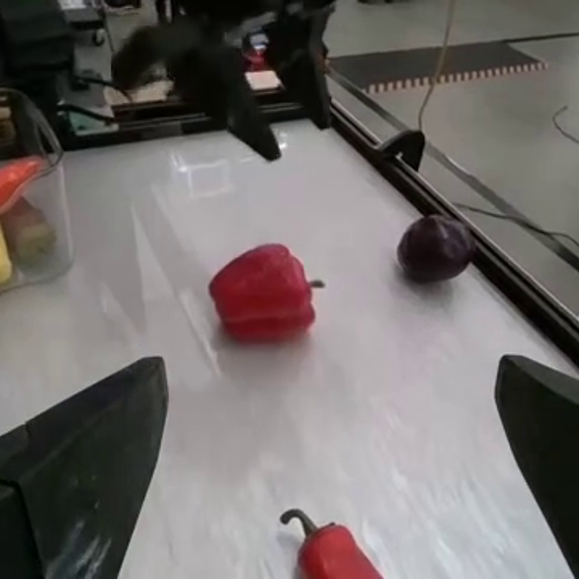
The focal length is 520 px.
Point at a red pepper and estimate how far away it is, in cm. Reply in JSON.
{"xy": [262, 290], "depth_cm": 40.3}
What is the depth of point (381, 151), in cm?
64.3
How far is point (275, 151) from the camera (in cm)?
35.7
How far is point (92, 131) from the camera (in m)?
0.638
